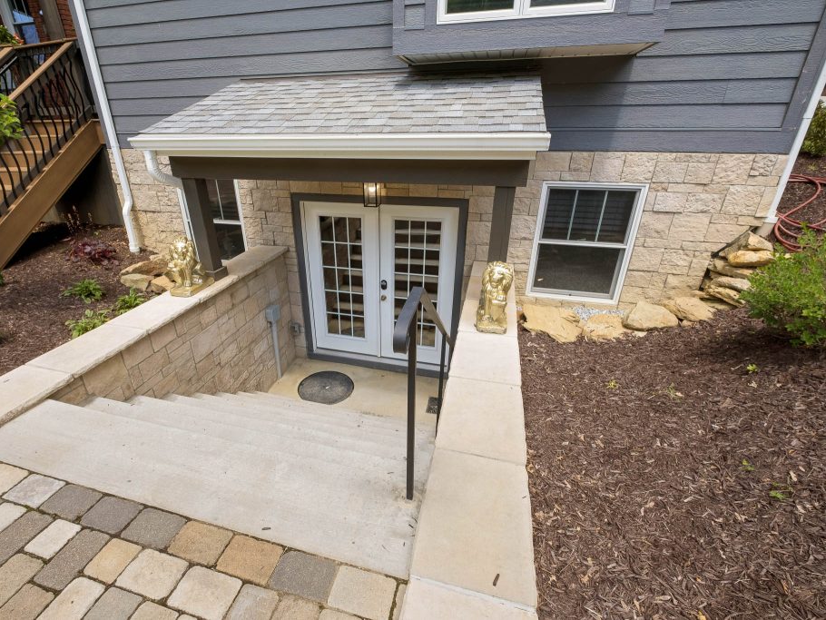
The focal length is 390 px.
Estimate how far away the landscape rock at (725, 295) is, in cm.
375.0
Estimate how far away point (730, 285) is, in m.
3.699
